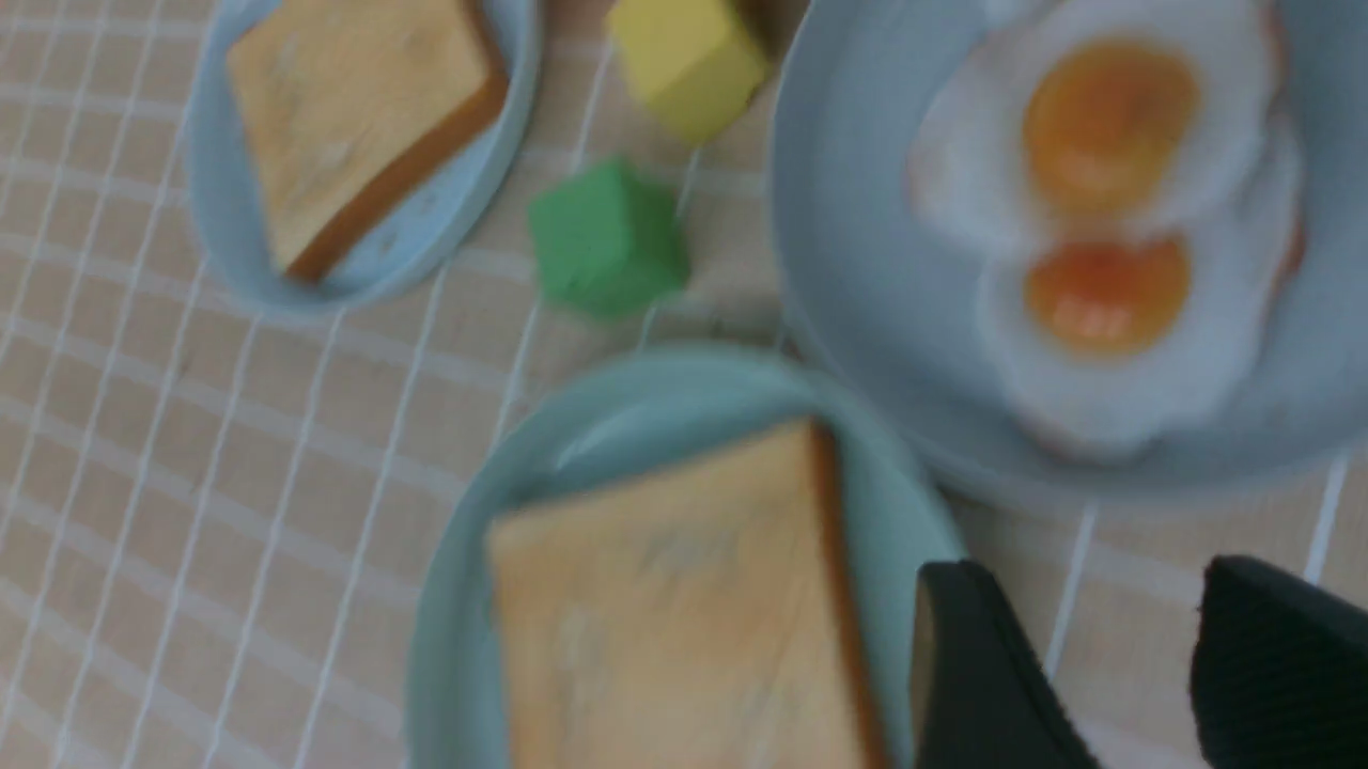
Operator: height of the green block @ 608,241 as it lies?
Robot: approx. 3.5 cm
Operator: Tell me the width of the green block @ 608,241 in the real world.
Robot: approx. 4.6 cm
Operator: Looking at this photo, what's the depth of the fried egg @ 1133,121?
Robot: approx. 23.4 cm
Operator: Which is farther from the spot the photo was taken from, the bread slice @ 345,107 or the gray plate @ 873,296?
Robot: the bread slice
